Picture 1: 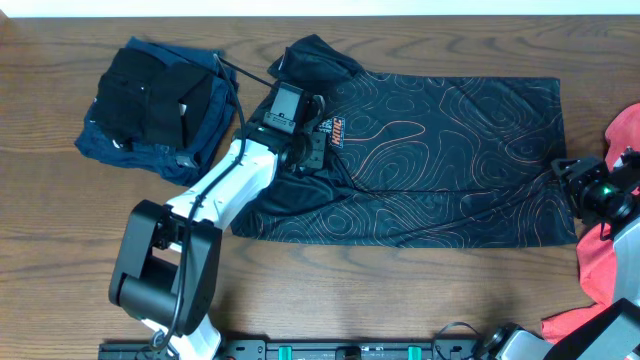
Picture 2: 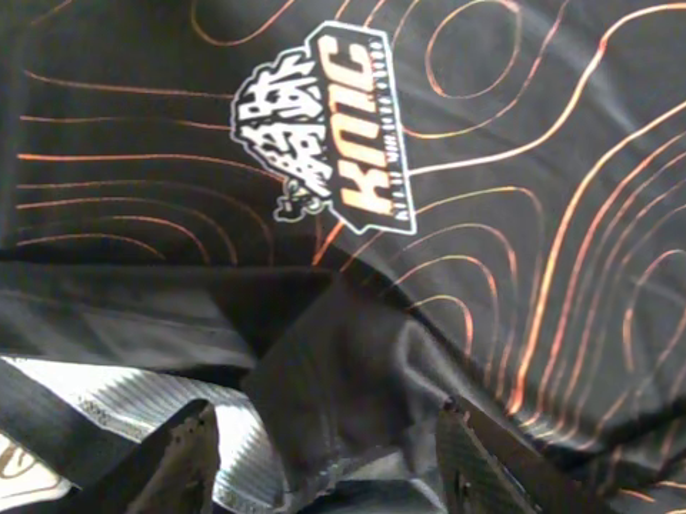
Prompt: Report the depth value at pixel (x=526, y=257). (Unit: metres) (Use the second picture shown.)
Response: It's roughly 0.178 m from the lens.

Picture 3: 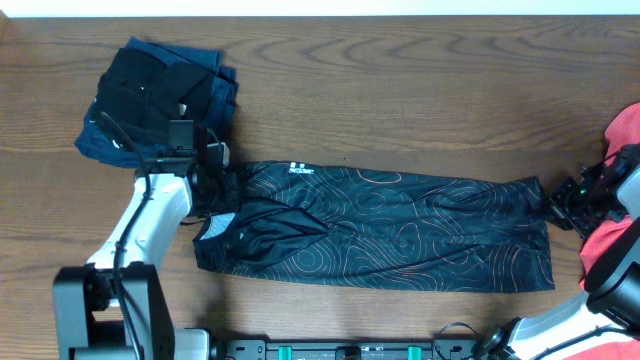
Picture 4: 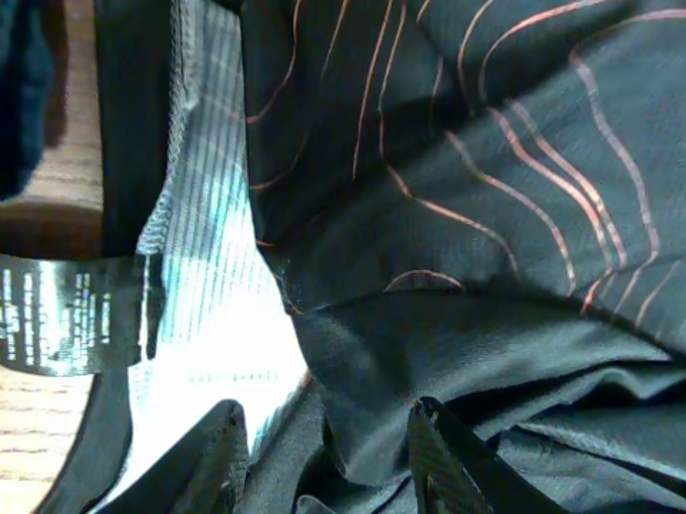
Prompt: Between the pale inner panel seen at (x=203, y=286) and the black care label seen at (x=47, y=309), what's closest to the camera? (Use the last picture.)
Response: I'd say the black care label.

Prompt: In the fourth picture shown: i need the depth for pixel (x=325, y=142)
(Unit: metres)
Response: 0.117 m.

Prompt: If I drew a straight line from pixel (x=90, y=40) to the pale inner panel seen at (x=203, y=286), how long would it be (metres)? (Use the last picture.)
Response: It's about 0.063 m.

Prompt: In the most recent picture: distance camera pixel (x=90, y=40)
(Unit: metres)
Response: 0.101 m from the camera.

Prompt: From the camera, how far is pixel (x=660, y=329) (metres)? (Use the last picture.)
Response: Maybe 0.148 m.

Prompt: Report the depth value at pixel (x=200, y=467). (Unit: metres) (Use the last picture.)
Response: Estimated at 0.066 m.

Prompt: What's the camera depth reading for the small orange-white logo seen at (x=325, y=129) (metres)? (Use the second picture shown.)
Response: Estimated at 0.157 m.

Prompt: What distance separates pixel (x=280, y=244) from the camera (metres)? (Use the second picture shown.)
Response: Maybe 0.153 m.

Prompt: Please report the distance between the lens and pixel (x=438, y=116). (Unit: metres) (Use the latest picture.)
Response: It's roughly 0.118 m from the lens.

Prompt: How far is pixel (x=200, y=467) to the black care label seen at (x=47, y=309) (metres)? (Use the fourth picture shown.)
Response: Approximately 0.059 m.

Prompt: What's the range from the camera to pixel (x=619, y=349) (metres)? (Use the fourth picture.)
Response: Somewhere near 0.146 m.

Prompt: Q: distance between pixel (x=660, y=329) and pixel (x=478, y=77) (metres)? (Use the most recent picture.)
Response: About 0.099 m apart.

